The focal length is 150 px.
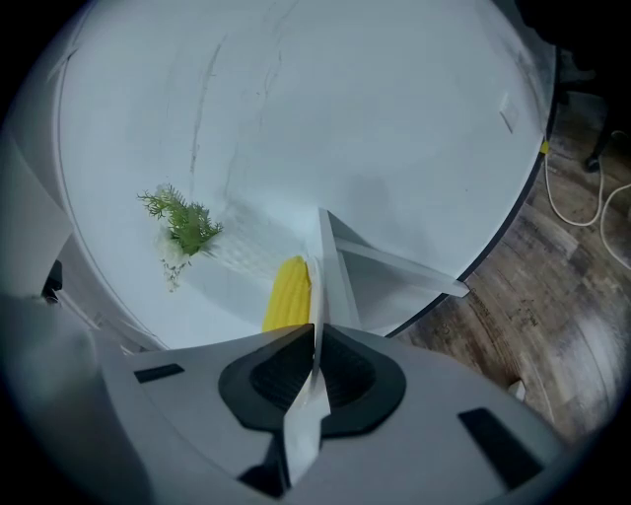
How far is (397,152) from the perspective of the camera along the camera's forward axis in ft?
0.847

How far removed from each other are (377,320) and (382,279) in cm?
33.5

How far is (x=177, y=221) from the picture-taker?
19.6 cm

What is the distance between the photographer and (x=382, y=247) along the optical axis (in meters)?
0.414

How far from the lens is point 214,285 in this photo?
1.720 feet

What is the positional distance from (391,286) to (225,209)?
2.015ft

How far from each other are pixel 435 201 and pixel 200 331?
1.510 m

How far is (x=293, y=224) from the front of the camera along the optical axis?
0.367 metres

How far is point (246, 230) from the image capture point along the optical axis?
0.374m

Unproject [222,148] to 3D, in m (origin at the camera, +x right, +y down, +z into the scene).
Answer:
(-0.196, -0.218, 0.249)

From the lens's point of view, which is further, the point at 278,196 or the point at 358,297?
the point at 358,297

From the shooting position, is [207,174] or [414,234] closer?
[207,174]

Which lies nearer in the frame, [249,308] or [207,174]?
[207,174]

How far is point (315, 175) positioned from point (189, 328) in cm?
138.0

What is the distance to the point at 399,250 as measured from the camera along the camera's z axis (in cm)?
42.0

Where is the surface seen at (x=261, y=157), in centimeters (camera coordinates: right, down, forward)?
(-10.9, -19.4, 26.9)

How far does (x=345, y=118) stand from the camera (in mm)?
225
